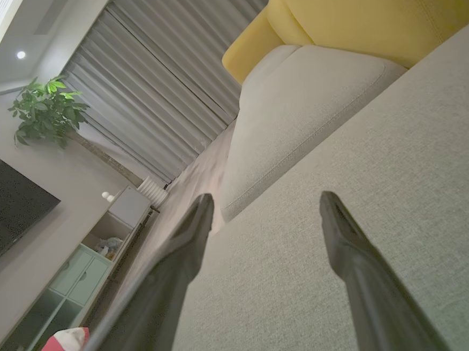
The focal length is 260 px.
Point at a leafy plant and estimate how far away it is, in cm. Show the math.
Pixel: (46, 110)
Edges: (22, 144), (68, 88)
Size in the image = sqrt((68 - 22)^2 + (144 - 88)^2) = 72 px
Real size ≈ 78.3 cm
Distance = focal length * real size / size in the image = 260 * 78.3 / 72 = 282.8 cm
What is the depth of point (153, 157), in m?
3.892
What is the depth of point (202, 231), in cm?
8.9
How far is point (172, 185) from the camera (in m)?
3.733
